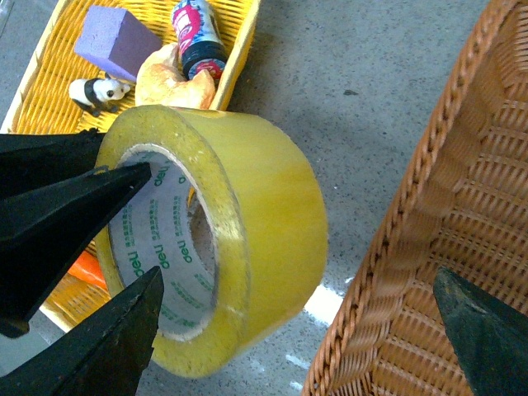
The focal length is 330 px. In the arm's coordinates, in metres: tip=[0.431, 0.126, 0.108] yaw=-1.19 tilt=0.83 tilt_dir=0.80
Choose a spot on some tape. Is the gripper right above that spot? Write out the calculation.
Tape: at (247, 206)
Where the gripper would land: (311, 275)
Offset right in the picture ≈ -0.012 m
Offset up in the picture ≈ 0.021 m
Picture right, in the arm's axes = (cos(yaw), sin(yaw)) = (cos(-1.19), sin(-1.19)) = (0.372, -0.928)
Picture up, in the arm's axes = (-sin(yaw), cos(yaw)) = (0.928, 0.372)
Move = offset right · picture right + offset up · picture up = -0.012 · (0.372, -0.928) + 0.021 · (0.928, 0.372) = (0.015, 0.019) m
New position = tip + move = (0.431, 0.126) + (0.015, 0.019) = (0.446, 0.145) m
Length of the move = √(0.015² + 0.019²) = 0.024 m
Lined up (within 0.02 m)? 0.024 ≥ 0.02, so no
